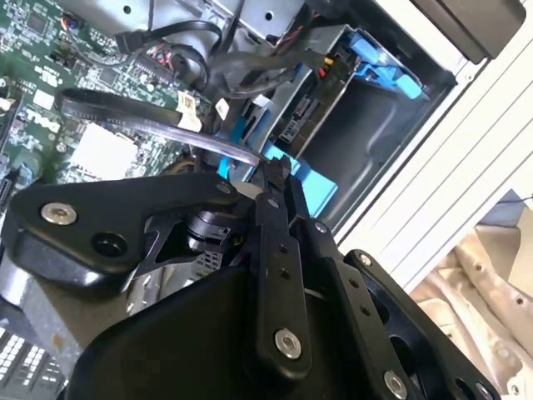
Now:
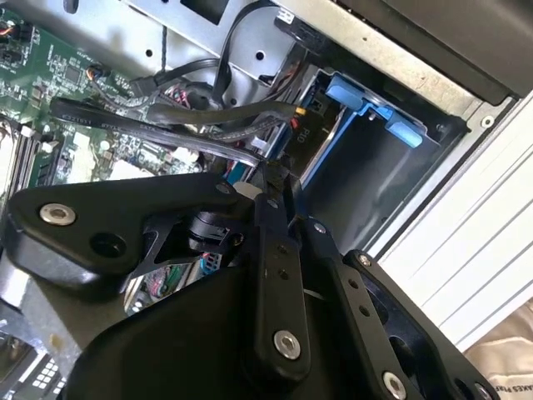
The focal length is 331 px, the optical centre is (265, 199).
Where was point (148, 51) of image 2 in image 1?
[126, 7]
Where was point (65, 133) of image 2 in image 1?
[23, 90]
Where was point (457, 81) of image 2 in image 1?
[452, 41]
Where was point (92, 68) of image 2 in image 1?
[66, 17]
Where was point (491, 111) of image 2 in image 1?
[473, 68]
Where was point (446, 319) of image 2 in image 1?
hidden
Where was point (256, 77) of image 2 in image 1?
[263, 37]
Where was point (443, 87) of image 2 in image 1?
[442, 45]
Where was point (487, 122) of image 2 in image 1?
[469, 77]
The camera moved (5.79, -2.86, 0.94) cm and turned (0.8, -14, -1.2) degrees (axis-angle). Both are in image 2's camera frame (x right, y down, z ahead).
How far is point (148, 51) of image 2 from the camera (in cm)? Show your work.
Match in image 1: (126, 7)
Lens distortion: small
Corrected for the turn = (126, 7) rotated by (-0.8, 14, 1.2) degrees = (218, 24)
Parallax in x = 218 - 148 = 70 px
Pixels from centre = 218 - 265 = -47 px
Depth = (focal length * move right - pixels from centre * move ahead) / parallax = (331 * 5.79 - (-47) * 0.94) / 70 = (1916.49 - (-44.18)) / 70 = 1960.67 / 70 = 28.0 cm
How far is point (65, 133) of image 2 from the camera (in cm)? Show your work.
Match in image 1: (23, 90)
Lens distortion: small
Corrected for the turn = (23, 90) rotated by (-0.8, 14, 1.2) degrees = (133, 105)
Parallax in x = 133 - 65 = 68 px
Pixels from centre = 133 - 265 = -132 px
Depth = (focal length * move right - pixels from centre * move ahead) / parallax = (331 * 5.79 - (-132) * 0.94) / 68 = (1916.49 - (-124.08)) / 68 = 2040.57 / 68 = 30.0 cm
